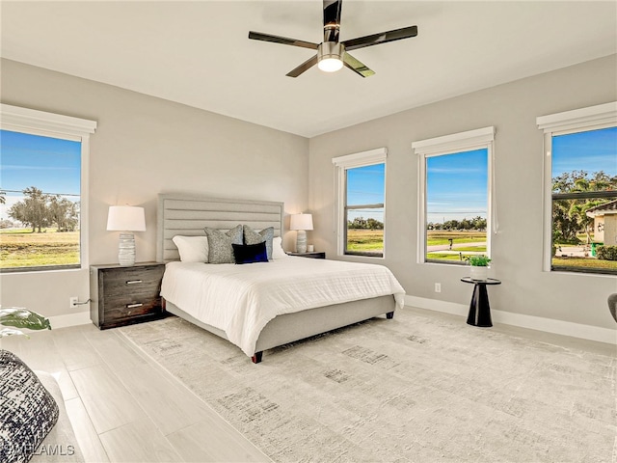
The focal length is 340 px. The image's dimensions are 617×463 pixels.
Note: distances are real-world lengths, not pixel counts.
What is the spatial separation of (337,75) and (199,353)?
126 inches

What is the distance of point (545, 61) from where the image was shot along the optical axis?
337 centimetres

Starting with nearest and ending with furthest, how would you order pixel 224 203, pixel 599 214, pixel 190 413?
1. pixel 190 413
2. pixel 599 214
3. pixel 224 203

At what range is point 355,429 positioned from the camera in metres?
1.87

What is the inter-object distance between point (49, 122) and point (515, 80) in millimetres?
5110

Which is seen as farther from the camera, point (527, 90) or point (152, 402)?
point (527, 90)

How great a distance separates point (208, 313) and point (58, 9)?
273 centimetres

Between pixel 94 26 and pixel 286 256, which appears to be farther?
pixel 286 256

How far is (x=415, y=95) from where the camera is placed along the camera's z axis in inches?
168

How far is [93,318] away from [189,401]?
2.27 m

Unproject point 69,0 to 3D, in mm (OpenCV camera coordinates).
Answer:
(-1793, -1735, 2531)

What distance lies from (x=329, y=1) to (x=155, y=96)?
9.59ft

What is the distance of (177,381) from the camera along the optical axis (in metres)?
2.42

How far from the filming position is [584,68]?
3.36 m

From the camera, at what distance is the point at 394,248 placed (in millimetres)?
4969

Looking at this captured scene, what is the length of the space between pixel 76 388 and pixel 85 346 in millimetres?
890

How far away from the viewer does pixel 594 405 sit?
2.11 m

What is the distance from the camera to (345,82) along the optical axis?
3934 mm

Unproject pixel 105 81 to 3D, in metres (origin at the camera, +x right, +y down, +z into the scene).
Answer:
(-2.35, -1.74, 3.91)

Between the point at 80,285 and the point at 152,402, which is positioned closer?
the point at 152,402

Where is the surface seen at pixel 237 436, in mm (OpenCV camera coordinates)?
(-382, 1104, 1814)

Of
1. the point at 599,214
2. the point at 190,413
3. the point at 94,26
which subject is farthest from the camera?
the point at 599,214

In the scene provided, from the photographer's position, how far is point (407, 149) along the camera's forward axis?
4789 mm
